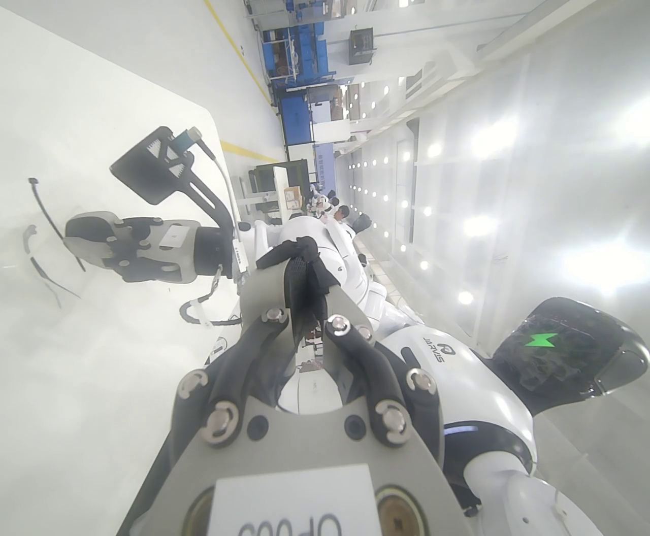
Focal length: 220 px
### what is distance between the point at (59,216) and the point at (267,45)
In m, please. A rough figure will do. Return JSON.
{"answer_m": 5.99}

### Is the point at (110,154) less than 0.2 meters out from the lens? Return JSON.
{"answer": false}

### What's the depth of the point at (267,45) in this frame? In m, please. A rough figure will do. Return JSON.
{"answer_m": 4.45}

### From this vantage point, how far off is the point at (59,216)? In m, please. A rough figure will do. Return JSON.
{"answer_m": 0.28}

